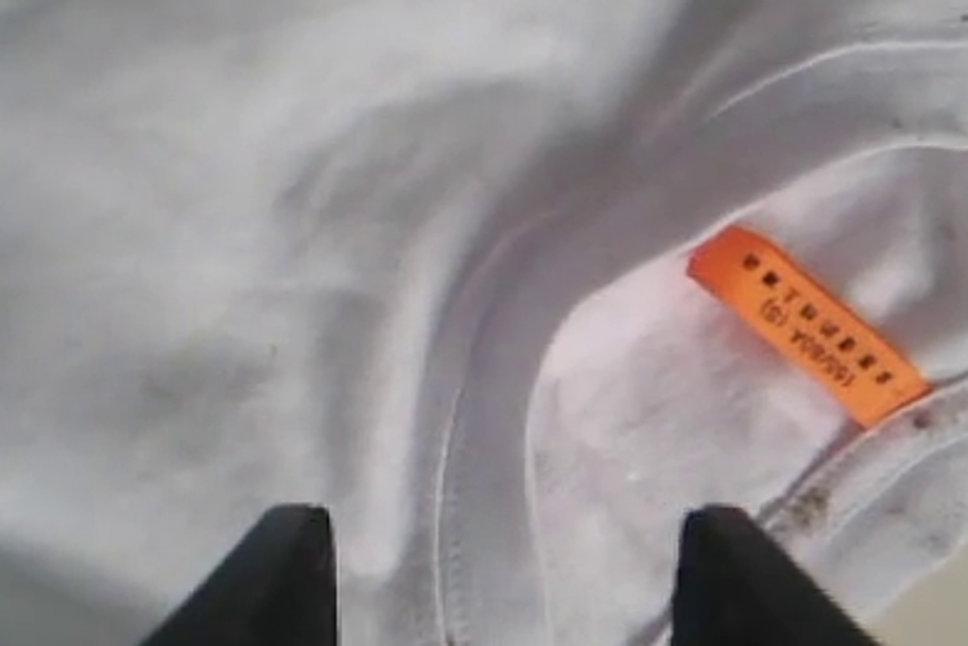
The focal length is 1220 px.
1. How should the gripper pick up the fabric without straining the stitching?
Pinch a fold gently and lift slowly.
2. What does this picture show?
It shows a close view of a pale garment's neckline with an orange label inside, seen above two dark gripper fingers.
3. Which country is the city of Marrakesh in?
Morocco
4. How wide must the gripper open to fit around the orange tag seen at (800, 325)? Give it in mm. Answer in a sentence.
It measures about 14 millimetres.
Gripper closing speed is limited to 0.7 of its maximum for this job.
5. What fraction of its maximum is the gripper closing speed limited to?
0.7 of maximum
6. Say the depth of the orange tag seen at (800, 325). Give it in mm. Tell me briefly.
About 208 millimetres from the camera.
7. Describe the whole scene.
A pale, wrinkled garment fills most of the view, with its curved neckline band running through the middle and right. An orange label with dark printing is attached inside the neckline, and there are some brownish spots on the fabric near it. Two dark gripper fingers show at the bottom edge.
